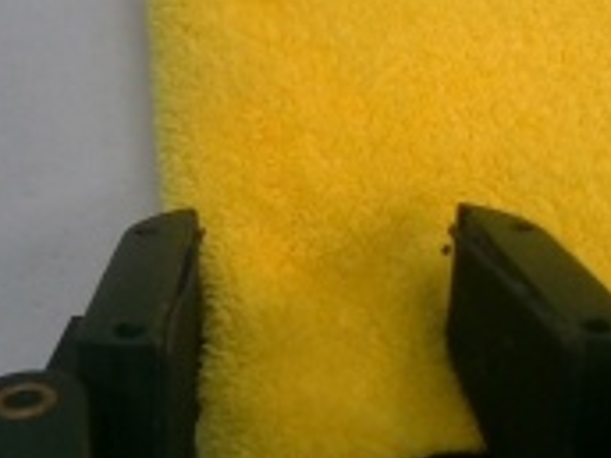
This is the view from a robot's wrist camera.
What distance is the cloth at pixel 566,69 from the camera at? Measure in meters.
0.136

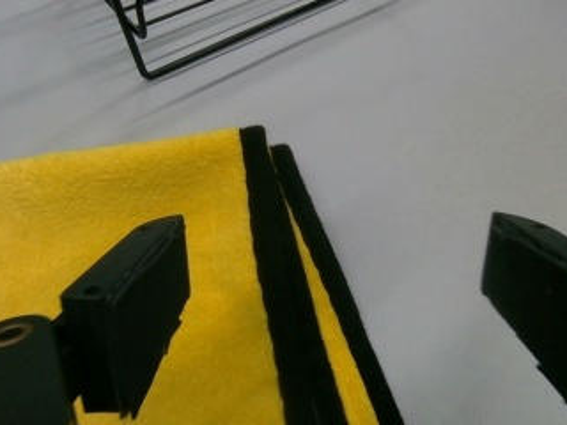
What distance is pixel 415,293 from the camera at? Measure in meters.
0.167

